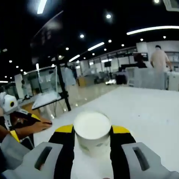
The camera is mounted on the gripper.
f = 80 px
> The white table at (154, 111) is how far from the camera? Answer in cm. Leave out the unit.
37.7
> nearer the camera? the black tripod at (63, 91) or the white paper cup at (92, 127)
white paper cup
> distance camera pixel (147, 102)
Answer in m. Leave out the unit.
0.525
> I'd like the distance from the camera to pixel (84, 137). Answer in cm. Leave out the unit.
8.2
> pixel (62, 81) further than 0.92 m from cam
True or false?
false
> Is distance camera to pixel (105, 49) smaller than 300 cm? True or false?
false
